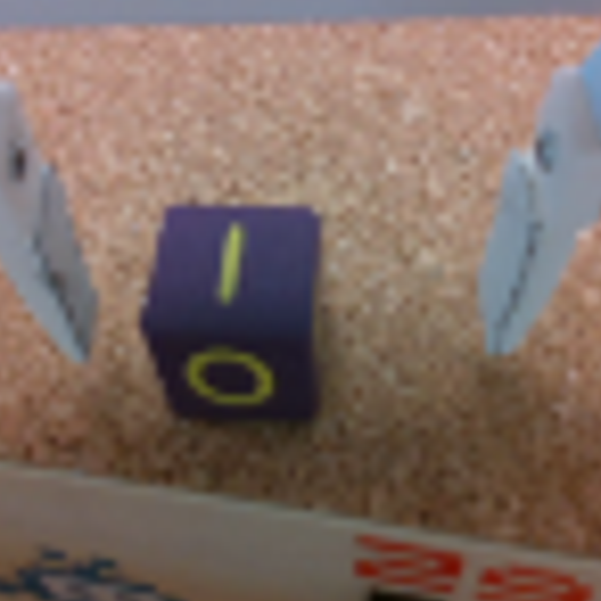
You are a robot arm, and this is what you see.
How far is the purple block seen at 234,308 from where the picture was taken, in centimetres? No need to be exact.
I'd estimate 18 cm.
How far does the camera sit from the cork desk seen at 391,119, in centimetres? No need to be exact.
It's about 26 cm away.
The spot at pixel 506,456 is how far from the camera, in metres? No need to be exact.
Estimated at 0.19 m.
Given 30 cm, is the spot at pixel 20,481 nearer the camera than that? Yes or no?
yes
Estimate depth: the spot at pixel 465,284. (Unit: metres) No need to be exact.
It's 0.22 m away.
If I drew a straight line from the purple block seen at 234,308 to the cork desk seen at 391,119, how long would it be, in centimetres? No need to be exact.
~11 cm
